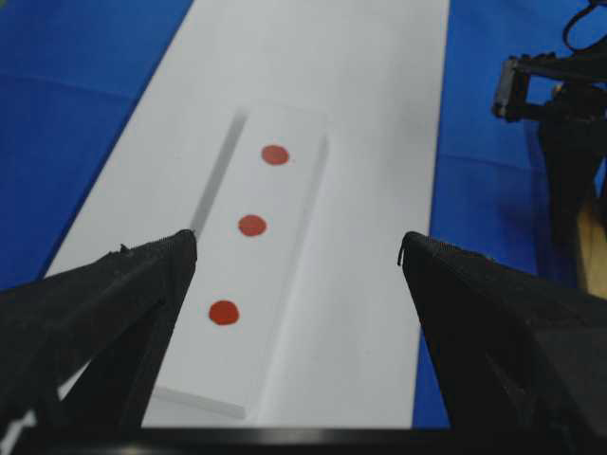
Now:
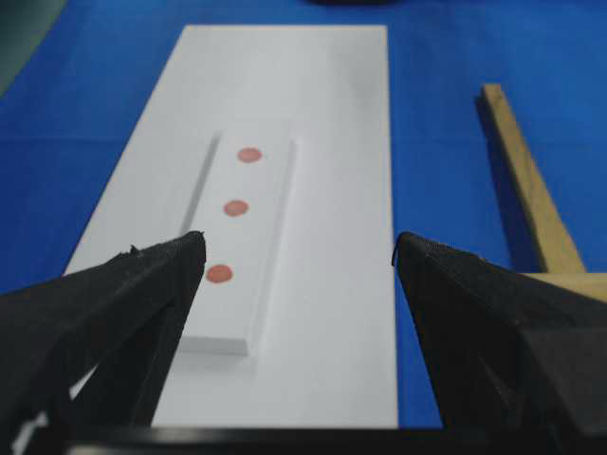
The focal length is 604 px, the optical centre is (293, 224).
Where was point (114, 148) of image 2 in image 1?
[119, 111]
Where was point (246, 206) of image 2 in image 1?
[263, 224]
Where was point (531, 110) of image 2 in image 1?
hidden
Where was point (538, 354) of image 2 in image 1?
on the gripper
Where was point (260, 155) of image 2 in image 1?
[287, 157]
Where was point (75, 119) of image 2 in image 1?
[78, 66]
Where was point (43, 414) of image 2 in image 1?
on the gripper
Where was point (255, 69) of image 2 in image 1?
[291, 31]
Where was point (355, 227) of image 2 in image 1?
[382, 265]
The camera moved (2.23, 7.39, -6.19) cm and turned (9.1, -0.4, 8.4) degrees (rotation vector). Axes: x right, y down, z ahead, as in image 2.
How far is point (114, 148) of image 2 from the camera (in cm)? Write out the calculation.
Same point in image 1: (119, 111)
Lens distortion: small
Corrected for the turn = (119, 111) rotated by (-9.1, 0.4, -8.4) degrees = (118, 234)
Disparity in y = 234 - 148 = 86 px
Pixels from centre = 234 - 224 = 10 px
Depth = (focal length * move down - pixels from centre * move ahead) / disparity = (604 * 7.39 - 10 * (-6.19)) / 86 = (4463.56 - (-61.9)) / 86 = 4525.46 / 86 = 52.6 cm
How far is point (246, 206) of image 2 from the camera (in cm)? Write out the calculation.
Same point in image 1: (263, 224)
Lens distortion: small
Corrected for the turn = (263, 224) rotated by (-9.1, 0.4, -8.4) degrees = (274, 325)
Disparity in y = 325 - 206 = 119 px
Pixels from centre = 325 - 224 = 101 px
Depth = (focal length * move down - pixels from centre * move ahead) / disparity = (604 * 7.39 - 101 * (-6.19)) / 119 = (4463.56 - (-625.19)) / 119 = 5088.75 / 119 = 42.8 cm
